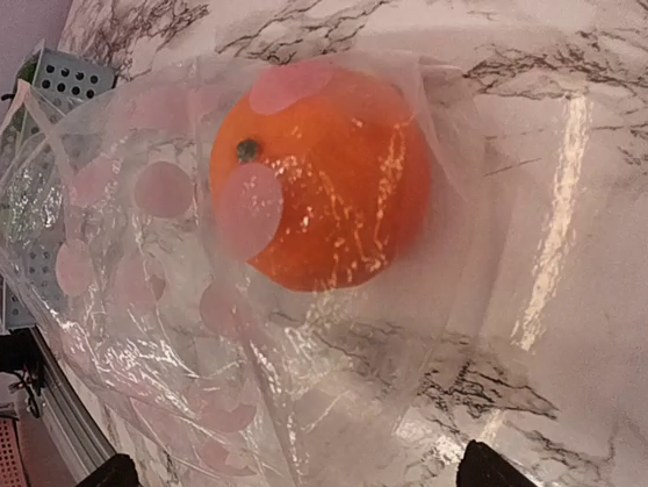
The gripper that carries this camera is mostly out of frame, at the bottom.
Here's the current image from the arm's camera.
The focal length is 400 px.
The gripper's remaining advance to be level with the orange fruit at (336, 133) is 4 cm.
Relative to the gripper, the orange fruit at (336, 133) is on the right.
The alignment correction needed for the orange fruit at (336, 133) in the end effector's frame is 1 cm right and 8 cm up.
